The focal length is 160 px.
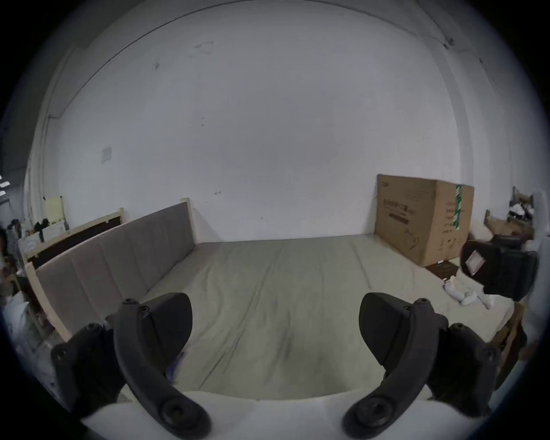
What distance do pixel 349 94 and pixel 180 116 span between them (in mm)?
1319

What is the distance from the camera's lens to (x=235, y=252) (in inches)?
41.53

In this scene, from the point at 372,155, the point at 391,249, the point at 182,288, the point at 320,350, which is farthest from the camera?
the point at 372,155

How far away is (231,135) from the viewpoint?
3.379 ft

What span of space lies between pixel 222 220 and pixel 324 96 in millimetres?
1225

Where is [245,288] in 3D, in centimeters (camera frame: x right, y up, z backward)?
(-13.4, -30.3, -68.4)

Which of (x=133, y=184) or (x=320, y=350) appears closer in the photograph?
(x=320, y=350)

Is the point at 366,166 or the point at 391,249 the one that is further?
the point at 366,166

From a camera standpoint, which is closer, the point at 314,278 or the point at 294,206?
the point at 314,278

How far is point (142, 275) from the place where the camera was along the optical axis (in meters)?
0.60

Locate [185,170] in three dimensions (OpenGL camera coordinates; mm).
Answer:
(-685, 386, -1086)

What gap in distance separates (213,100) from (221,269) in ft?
3.90

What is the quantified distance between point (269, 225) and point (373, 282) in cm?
80.6

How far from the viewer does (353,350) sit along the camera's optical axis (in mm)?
342

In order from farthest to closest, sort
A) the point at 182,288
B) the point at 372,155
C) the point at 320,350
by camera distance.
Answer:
the point at 372,155 > the point at 182,288 > the point at 320,350

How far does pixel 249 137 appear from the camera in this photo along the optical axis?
1.04m

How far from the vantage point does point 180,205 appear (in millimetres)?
1032

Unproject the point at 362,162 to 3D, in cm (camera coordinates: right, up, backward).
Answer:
(66.4, 44.5, -108.3)

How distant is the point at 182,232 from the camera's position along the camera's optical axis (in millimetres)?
1023

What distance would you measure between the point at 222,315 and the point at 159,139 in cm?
134.7

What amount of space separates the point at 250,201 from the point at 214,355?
97.4 centimetres

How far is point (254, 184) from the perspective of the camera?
3.711 feet

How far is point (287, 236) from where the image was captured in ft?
4.05
